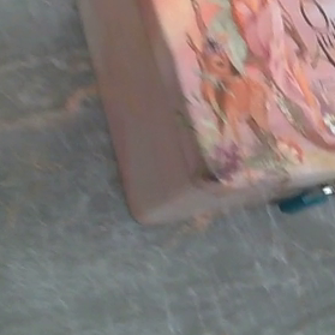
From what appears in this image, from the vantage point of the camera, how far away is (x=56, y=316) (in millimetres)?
248

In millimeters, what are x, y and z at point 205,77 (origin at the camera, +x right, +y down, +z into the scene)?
(20, -46, 240)

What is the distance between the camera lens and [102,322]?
25.9cm

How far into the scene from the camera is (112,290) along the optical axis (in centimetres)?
26.8

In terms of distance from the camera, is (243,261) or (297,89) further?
(243,261)

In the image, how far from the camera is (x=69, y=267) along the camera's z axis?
260 millimetres

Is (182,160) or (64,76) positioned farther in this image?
(64,76)

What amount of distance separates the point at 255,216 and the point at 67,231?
0.458 feet

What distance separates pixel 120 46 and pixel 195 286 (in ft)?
0.502

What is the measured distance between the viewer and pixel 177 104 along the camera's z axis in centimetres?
23.4

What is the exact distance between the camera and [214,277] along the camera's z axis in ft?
1.003

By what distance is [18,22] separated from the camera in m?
0.296

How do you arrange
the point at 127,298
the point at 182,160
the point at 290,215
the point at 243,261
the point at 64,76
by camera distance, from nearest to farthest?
the point at 182,160 < the point at 127,298 < the point at 64,76 < the point at 243,261 < the point at 290,215

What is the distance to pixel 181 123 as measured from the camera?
0.232 m

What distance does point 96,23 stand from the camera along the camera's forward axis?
301 mm

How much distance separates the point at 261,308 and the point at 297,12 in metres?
0.197

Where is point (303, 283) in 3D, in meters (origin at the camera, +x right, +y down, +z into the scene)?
(0.096, 0.082, 0.342)

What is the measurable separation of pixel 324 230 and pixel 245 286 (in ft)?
0.314

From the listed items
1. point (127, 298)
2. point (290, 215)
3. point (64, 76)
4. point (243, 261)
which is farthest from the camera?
point (290, 215)

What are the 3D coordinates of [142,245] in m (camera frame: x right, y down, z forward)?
(-0.015, 0.046, 0.287)

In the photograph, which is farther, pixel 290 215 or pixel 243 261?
pixel 290 215

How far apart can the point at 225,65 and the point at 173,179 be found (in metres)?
0.067

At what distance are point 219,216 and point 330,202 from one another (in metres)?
0.117
